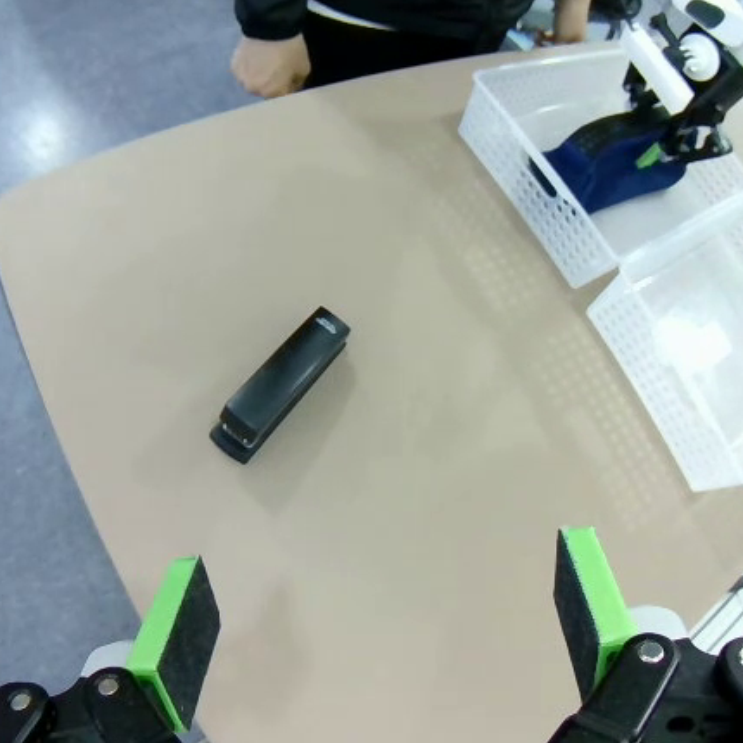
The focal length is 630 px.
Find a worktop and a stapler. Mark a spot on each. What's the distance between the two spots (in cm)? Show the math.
Worktop: at (460, 531), depth ≈ 43.9 cm
Stapler: at (282, 386), depth ≈ 39.4 cm
Offset across the image ≈ 16.4 cm
Depth offset = 43.9 − 39.4 = 4.5 cm
Straight-line distance = √(offset across the image² + depth offset²) = √(16.4² + 4.5²) = 17.0 cm
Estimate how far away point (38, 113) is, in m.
1.59
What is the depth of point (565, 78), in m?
0.57
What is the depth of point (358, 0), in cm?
62.2
